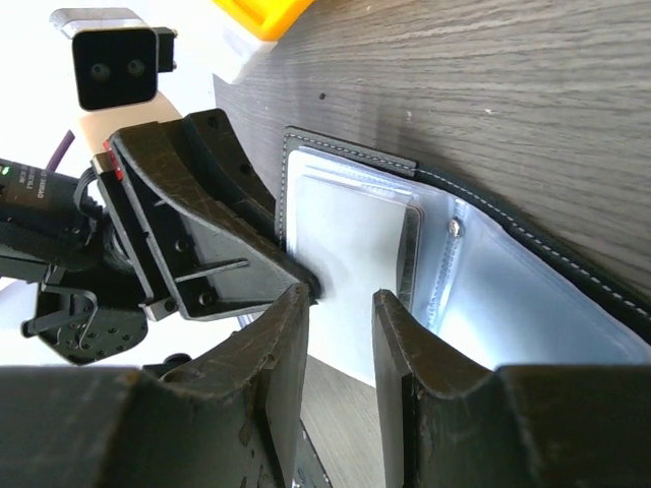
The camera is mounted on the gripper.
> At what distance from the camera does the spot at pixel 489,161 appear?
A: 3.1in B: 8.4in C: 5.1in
C
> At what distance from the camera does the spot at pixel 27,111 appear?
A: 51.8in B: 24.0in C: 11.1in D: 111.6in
B
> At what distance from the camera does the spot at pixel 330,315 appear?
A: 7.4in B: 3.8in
A
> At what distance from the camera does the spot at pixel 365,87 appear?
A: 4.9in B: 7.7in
B
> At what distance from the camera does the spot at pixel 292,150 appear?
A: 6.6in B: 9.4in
A
